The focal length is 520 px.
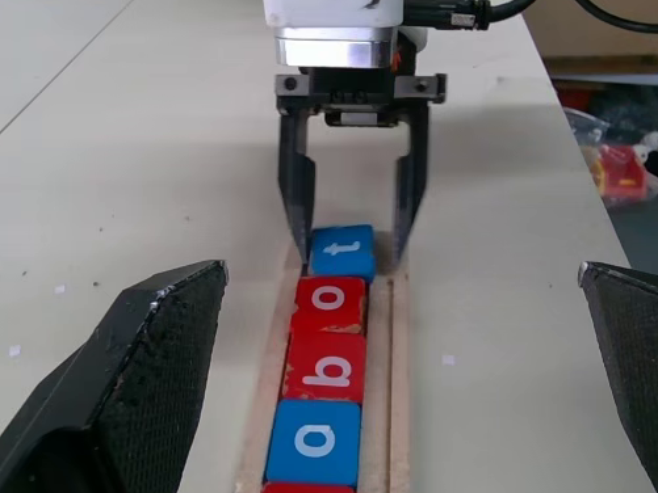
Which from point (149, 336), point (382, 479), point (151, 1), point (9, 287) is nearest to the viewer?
point (149, 336)

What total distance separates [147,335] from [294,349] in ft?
0.477

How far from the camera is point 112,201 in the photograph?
0.949 feet

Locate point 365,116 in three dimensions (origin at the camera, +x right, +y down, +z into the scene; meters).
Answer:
(0.017, -0.060, 0.236)

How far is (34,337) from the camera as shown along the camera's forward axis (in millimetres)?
224

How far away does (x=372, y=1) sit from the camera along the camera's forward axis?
0.171m

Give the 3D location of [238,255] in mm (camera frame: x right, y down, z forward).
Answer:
(-45, 4, 260)

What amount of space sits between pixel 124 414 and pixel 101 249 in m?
0.219

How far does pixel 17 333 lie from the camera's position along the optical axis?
0.226 m

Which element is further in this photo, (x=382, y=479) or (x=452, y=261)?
(x=452, y=261)

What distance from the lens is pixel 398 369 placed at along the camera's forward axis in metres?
0.207

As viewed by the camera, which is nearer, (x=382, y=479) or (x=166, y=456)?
(x=166, y=456)

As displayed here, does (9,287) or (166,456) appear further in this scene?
(9,287)

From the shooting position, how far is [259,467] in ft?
0.589

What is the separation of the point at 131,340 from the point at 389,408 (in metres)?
0.146

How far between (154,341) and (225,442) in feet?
0.431

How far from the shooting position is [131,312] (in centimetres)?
7.3

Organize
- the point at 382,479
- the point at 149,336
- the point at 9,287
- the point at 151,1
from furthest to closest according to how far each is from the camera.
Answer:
the point at 151,1 > the point at 9,287 > the point at 382,479 > the point at 149,336

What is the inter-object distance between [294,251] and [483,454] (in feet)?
0.412

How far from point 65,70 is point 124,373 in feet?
1.349

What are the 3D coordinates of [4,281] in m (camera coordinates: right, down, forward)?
(-0.151, 0.016, 0.246)

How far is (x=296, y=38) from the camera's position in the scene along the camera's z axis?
0.593 feet

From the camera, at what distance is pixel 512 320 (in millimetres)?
228
